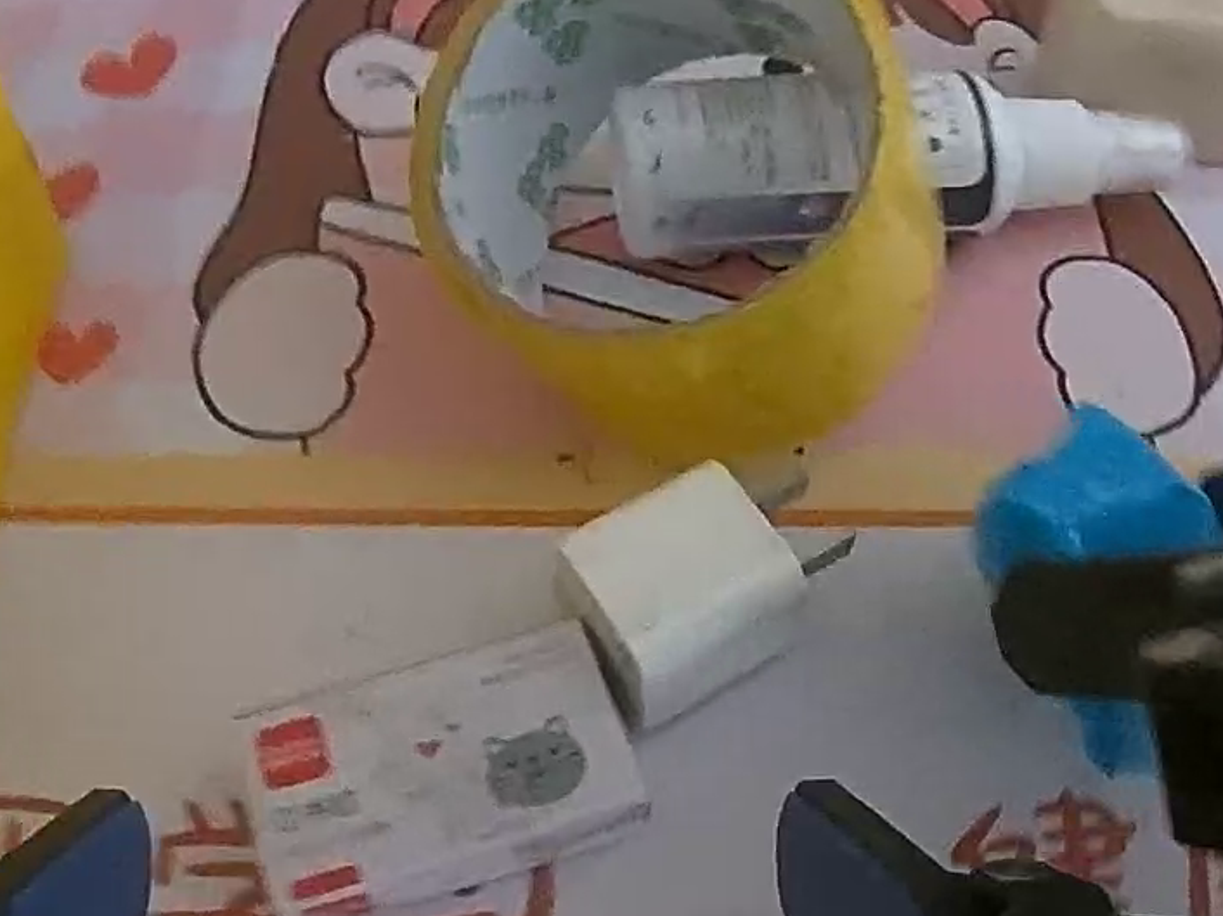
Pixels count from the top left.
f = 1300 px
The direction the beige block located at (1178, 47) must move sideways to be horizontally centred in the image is left.
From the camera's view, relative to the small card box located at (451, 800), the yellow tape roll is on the right.
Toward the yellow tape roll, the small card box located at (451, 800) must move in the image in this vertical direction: up.
